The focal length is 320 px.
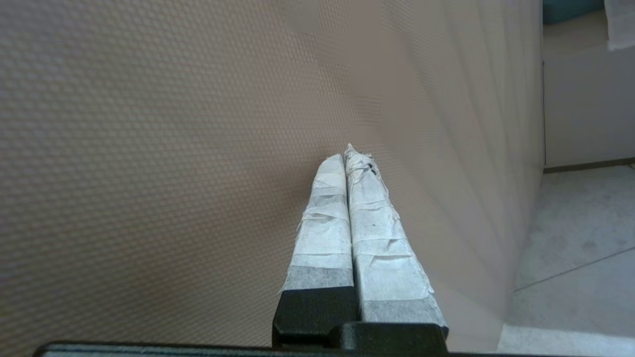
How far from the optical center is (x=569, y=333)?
637mm

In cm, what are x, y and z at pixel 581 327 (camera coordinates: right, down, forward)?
(52.3, 29.1, 63.2)

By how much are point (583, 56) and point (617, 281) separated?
47.4 centimetres

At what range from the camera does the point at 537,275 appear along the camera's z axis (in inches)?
27.66

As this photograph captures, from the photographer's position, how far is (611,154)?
2.128 ft

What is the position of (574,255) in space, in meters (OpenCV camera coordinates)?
(0.550, 0.160, 0.681)

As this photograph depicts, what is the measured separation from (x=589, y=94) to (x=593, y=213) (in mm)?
328

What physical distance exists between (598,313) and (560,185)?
10.98 inches

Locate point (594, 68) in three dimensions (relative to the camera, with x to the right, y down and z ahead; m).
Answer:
(0.397, -0.163, 0.456)

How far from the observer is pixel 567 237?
699mm

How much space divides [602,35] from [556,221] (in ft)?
1.448

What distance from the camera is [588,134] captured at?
1.955ft

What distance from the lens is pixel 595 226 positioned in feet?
2.234

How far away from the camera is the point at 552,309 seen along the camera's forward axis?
66.6cm

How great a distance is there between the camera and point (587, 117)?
55.2 centimetres

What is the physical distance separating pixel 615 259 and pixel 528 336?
23.6 cm

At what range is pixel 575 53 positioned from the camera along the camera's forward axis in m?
0.441
